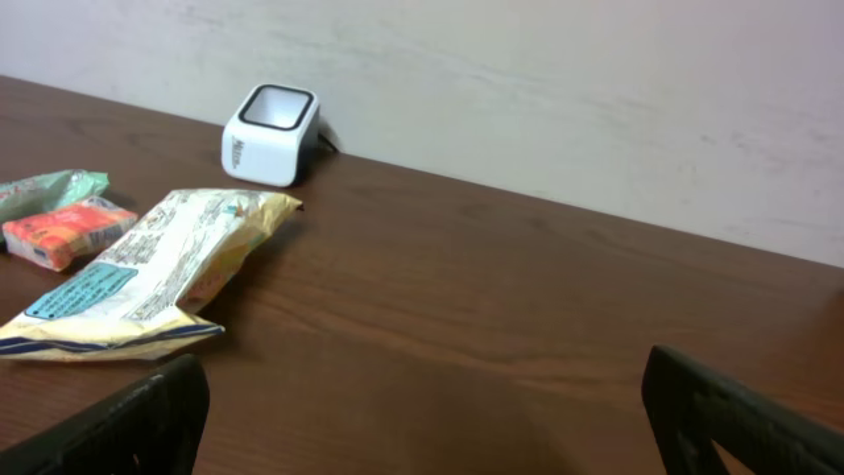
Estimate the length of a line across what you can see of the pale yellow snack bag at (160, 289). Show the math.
Physical size: about 19.3 cm
Endpoints: (73, 359), (282, 194)
Size in the image = sqrt((282 - 73)^2 + (359 - 194)^2) = 266 px
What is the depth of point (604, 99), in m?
0.543
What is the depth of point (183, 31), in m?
0.579
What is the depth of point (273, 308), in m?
0.338
